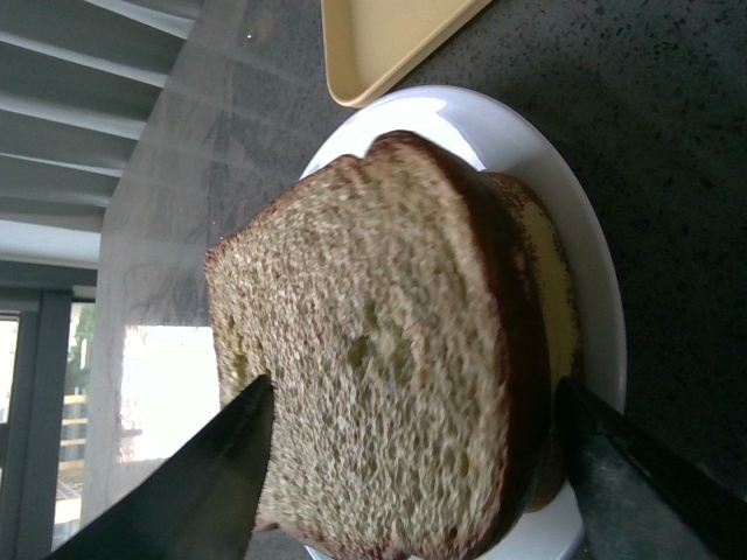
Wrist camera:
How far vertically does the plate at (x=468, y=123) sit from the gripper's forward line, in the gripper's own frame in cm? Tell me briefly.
Should be 3.9cm up.

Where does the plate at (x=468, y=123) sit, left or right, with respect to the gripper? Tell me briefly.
Easy: right.

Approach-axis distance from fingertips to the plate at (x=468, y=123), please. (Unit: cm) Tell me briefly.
8.8cm along the approach axis.

